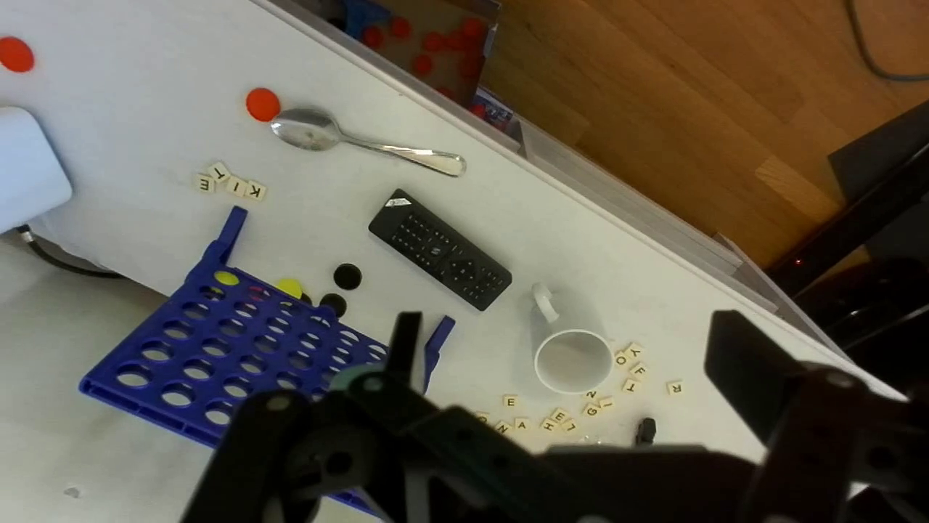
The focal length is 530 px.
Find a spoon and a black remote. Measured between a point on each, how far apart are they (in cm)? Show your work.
Spoon: at (324, 131), depth ≈ 52.5 cm
Black remote: at (441, 249), depth ≈ 57.4 cm
Gap in the image plane ≈ 16.1 cm
Depth gap = 57.4 - 52.5 = 4.9 cm
Straight-line distance = √(gap in the image plane² + depth gap²) = √(16.1² + 4.9²) = 16.8 cm
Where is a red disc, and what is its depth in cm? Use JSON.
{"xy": [261, 104], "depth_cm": 53.4}
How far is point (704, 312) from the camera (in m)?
0.62
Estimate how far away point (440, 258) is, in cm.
57.9
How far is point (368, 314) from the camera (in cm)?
64.4
